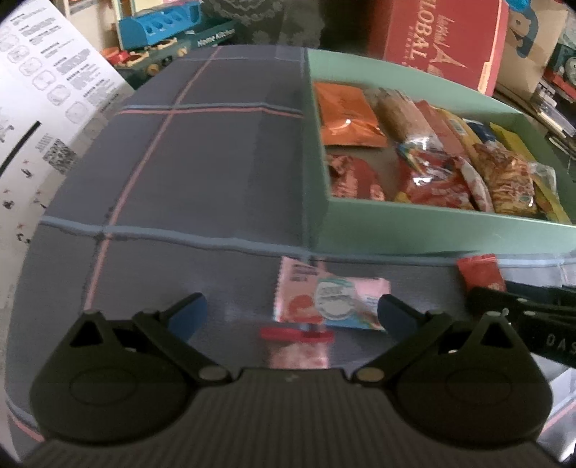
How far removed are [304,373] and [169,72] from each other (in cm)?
44.4

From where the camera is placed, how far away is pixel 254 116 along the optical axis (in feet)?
0.885

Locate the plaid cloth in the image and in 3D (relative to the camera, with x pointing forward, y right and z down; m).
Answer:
[202, 172], at (0.219, -0.076, -0.050)

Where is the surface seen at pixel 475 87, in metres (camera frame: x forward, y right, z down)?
(0.474, 0.459, -0.356)

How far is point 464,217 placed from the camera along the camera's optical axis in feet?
0.490

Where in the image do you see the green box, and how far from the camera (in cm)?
[432,234], 16.7 cm

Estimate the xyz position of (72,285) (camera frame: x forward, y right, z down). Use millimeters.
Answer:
(150, -167, 42)

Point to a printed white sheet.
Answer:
[43,100]

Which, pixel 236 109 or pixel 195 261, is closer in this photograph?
pixel 195 261

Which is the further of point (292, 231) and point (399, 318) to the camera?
point (292, 231)

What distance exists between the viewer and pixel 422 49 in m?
0.461

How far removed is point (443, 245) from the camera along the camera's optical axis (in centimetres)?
18.1

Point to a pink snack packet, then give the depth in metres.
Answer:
(331, 302), 0.159 metres

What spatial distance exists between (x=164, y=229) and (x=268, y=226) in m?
0.079

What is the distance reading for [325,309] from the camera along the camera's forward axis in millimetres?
158

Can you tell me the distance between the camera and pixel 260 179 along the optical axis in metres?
0.219

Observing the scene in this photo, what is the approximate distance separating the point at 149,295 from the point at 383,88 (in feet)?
1.060

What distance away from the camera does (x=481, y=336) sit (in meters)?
0.065

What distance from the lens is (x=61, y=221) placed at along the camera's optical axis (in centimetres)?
17.7

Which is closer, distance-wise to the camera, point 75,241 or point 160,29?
point 75,241

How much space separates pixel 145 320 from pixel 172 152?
19.5 centimetres
